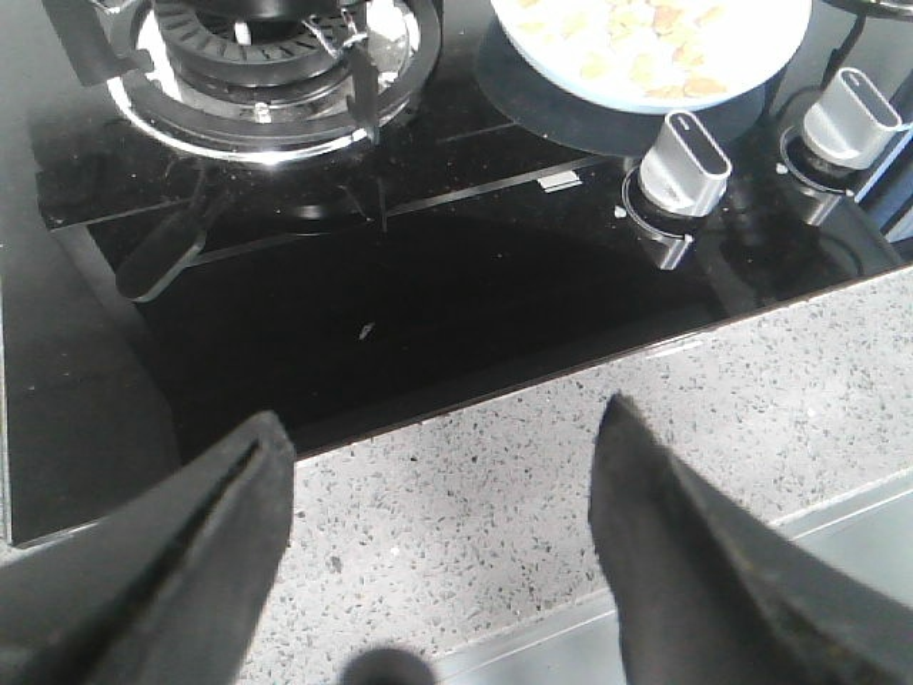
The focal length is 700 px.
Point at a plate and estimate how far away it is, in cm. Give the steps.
Pixel: (629, 56)
Edges: (524, 57), (791, 57)
Apparent size = 791 - 524 = 267 px
Actual size ≈ 14.6 cm
Depth = focal length × actual size / apparent size = 700 × 14.6 / 267 = 38.3 cm
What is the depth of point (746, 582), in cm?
7.3
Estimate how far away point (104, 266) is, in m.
0.320
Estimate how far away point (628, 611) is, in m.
0.102
